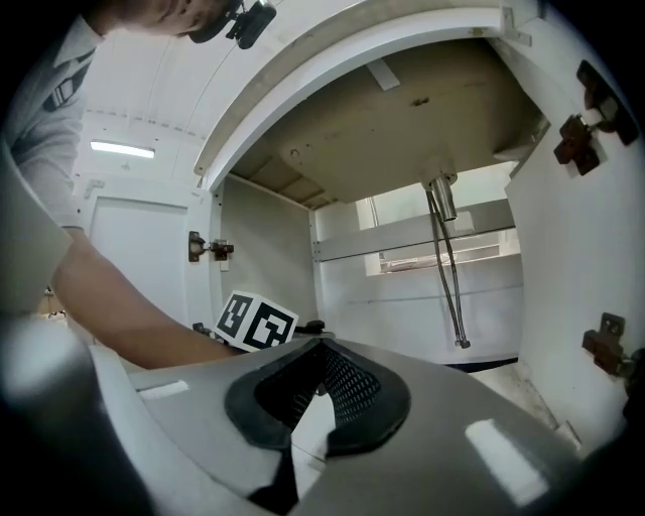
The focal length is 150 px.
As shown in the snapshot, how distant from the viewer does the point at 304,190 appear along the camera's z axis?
504 mm

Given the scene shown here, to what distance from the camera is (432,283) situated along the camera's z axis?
405 millimetres

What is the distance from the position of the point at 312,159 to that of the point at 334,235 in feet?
1.214

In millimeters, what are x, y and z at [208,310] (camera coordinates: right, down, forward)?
(-231, 103, 256)

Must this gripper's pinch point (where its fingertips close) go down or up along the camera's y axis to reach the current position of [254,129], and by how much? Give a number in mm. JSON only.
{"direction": "up", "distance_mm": 242}

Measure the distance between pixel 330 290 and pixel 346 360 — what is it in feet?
1.762

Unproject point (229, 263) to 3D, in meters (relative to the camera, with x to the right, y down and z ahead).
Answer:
(-0.223, 0.009, 0.330)

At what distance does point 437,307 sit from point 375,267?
0.254 meters

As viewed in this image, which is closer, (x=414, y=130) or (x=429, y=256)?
(x=414, y=130)

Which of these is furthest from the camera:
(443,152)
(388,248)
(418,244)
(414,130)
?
(388,248)

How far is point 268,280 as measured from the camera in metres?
0.418

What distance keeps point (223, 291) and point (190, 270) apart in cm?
8.9

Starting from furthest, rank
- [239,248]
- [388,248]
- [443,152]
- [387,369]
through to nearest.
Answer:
1. [388,248]
2. [239,248]
3. [443,152]
4. [387,369]

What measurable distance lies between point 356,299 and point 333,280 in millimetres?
119

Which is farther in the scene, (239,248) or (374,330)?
(374,330)

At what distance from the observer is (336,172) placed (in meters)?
0.284

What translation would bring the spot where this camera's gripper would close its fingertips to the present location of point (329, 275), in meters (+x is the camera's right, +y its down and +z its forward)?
(0.032, 0.011, 0.504)

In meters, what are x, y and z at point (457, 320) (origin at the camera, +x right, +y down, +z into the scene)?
(0.349, 0.159, 0.304)

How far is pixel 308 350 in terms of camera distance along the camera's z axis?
90mm

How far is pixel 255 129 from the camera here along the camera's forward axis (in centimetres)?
16.9

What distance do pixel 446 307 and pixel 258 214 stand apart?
633 millimetres

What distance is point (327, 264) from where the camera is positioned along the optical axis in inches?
24.11

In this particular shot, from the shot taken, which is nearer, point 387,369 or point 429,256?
point 387,369

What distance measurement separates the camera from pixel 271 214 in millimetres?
457

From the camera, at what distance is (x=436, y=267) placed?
39.8cm

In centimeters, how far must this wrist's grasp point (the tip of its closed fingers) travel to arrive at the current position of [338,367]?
3.3

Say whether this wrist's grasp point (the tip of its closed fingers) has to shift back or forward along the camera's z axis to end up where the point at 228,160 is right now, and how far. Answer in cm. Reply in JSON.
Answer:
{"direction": "forward", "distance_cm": 11.0}
